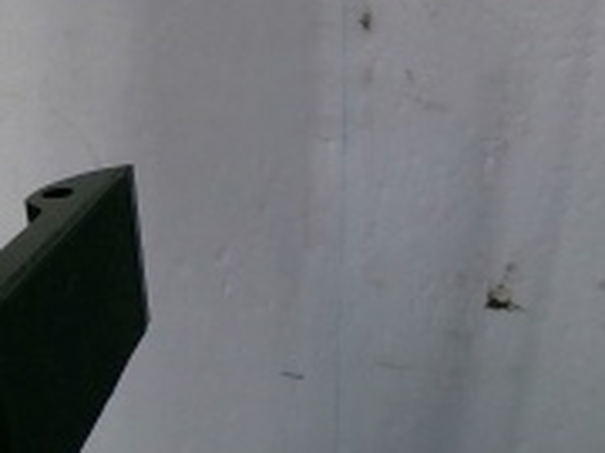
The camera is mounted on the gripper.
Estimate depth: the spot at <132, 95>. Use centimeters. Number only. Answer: 18.0
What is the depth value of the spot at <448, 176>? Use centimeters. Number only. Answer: 17.2
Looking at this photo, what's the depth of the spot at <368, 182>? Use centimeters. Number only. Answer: 17.6
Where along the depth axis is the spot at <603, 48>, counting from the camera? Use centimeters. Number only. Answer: 15.7
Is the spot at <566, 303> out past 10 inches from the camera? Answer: No.
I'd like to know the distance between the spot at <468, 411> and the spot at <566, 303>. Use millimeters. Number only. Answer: 39
